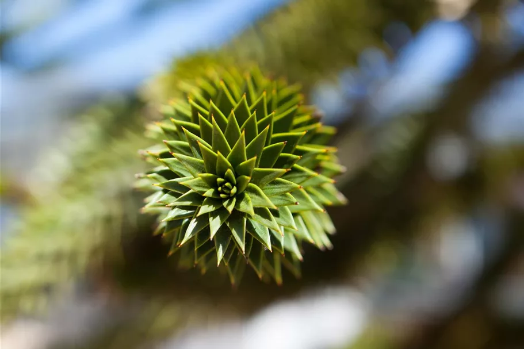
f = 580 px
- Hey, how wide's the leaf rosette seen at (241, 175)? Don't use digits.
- eight centimetres
